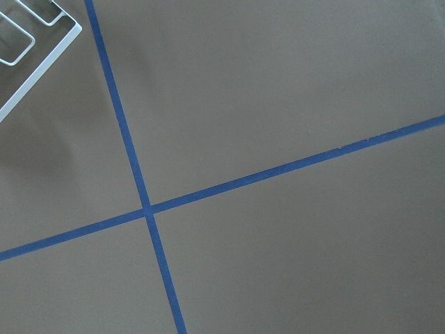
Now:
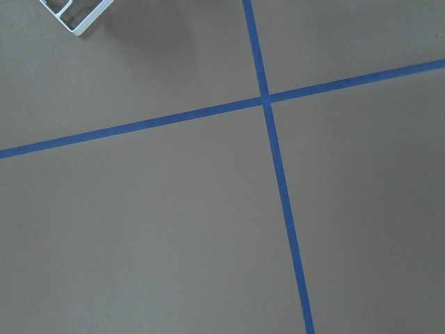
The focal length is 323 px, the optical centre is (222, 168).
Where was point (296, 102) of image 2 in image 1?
[178, 211]
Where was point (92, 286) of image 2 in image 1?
out of view
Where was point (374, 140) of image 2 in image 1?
[260, 241]
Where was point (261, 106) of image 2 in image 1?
[143, 218]
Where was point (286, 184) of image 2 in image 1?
[176, 296]
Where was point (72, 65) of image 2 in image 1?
out of view
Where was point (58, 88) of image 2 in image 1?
out of view
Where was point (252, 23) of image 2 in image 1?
[128, 138]
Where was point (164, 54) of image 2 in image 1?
[44, 176]
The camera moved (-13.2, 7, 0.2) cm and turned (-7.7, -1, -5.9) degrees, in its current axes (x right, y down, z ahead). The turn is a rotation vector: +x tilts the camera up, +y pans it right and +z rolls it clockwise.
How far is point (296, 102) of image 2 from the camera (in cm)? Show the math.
Same point in image 1: (178, 211)
Lens distortion: small
With the camera's turn undone = (178, 211) rotated by (7.7, 1, 5.9) degrees = (182, 163)
Disparity in x = 182 − 296 = -114 px
Pixels from centre = 182 − 222 = -40 px
Depth = (focal length × move right − pixels from centre × move ahead) ÷ disparity = (323 × (-13.2) − (-40) × 0.2) ÷ (-114) = (-4263.6 − (-8)) ÷ (-114) = -4255.6 ÷ (-114) = 37.3 cm
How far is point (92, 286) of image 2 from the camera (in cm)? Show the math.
Same point in image 1: out of view, so can't triangulate
Depth ≈ 39.9 cm
